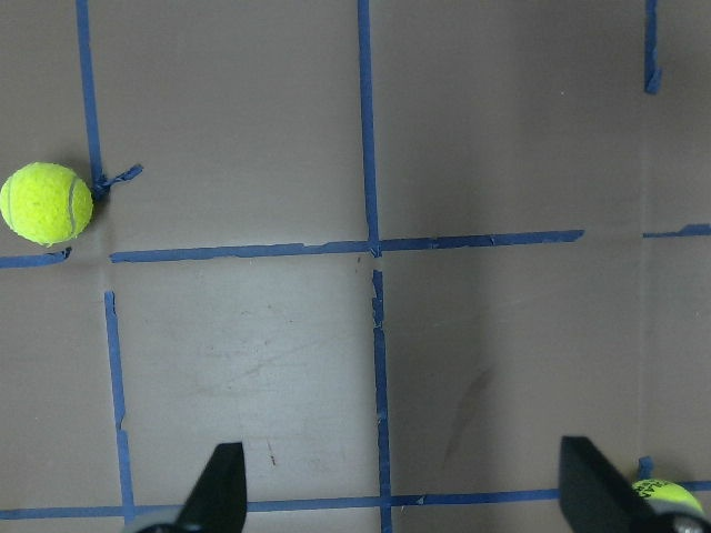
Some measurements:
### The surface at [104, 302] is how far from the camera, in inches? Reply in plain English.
The surface at [104, 302] has a depth from the camera of 18.2 in.

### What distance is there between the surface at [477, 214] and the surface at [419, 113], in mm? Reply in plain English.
The vector from the surface at [477, 214] to the surface at [419, 113] has a length of 101 mm.

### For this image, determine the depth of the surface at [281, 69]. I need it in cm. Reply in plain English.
The range from the camera to the surface at [281, 69] is 44.1 cm.

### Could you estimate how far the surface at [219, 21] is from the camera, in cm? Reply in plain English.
Looking through the camera, the surface at [219, 21] is about 43.7 cm away.

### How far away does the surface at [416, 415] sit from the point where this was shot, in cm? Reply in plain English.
Seen from the camera, the surface at [416, 415] lies at a depth of 47.3 cm.

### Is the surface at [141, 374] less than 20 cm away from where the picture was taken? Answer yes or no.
No

